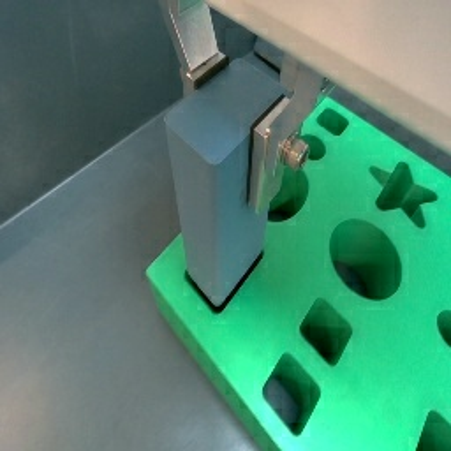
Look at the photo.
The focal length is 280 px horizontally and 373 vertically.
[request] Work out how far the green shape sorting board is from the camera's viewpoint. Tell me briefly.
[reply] About 19.6 centimetres.
